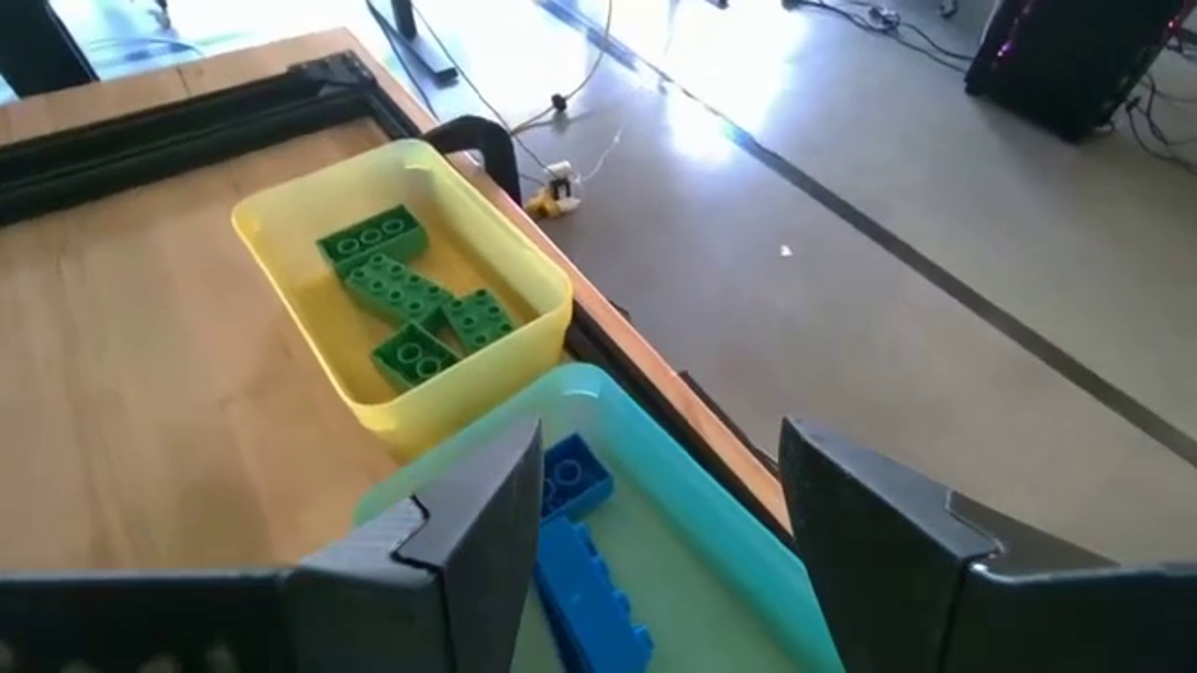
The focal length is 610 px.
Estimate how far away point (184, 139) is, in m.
0.486
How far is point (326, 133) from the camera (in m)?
0.526
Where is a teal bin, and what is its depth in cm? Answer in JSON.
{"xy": [713, 580], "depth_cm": 28.6}
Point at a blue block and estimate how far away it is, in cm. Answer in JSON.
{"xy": [605, 644], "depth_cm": 22.4}
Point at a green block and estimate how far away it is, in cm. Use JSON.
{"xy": [479, 320], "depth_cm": 36.3}
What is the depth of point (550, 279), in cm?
33.7
